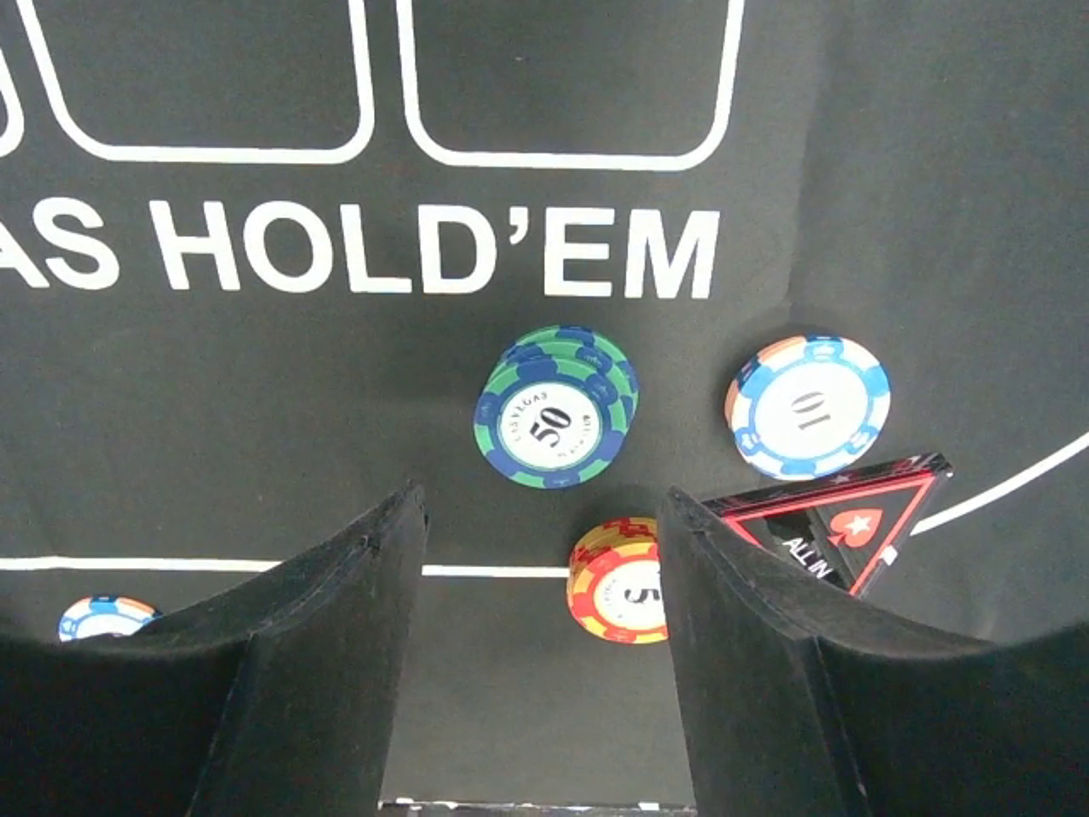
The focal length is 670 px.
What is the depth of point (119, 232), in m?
0.161
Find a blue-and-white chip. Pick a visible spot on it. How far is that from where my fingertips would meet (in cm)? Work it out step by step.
Where the fingertips would meet: at (538, 504), depth ≈ 14.9 cm
Blue-and-white chip: at (807, 404), depth ≈ 16.9 cm
Forward = object depth - fingertip depth = 16.9 - 14.9 = 2.0 cm
Right of the fingertips ≈ 6.8 cm
Down from the fingertips ≈ -2.3 cm
Straight-line distance = sqrt(forward^2 + right^2 + down^2) = sqrt(2.0^2 + 6.8^2 + (-2.3)^2) = 7.5 cm
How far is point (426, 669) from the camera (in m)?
0.239
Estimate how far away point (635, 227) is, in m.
0.160
